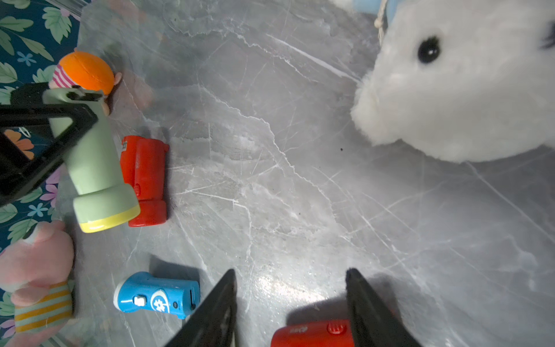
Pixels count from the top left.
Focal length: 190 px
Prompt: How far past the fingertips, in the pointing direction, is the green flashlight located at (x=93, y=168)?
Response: 9.4 centimeters.

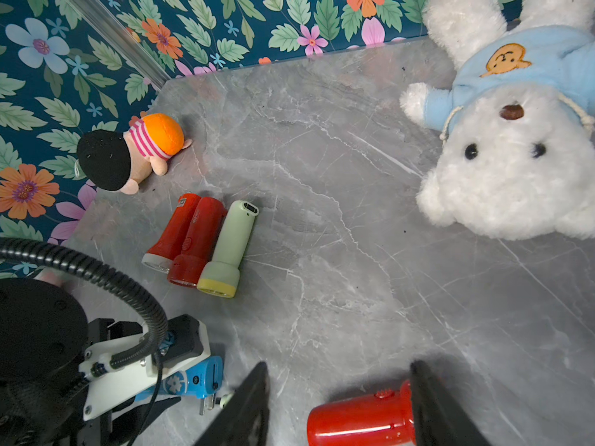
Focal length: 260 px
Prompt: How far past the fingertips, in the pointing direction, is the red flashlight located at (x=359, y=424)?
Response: 6.1 centimeters.

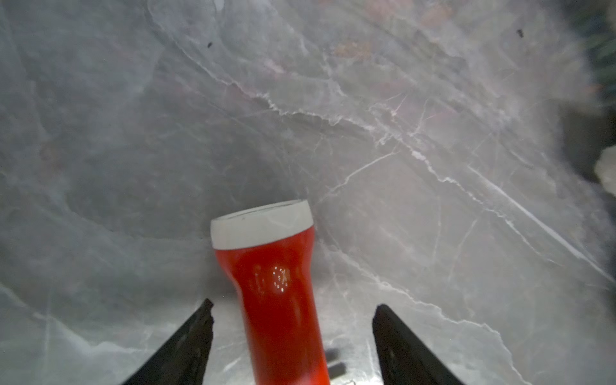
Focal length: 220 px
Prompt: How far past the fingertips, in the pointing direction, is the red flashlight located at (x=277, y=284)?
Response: 0.7 centimeters.

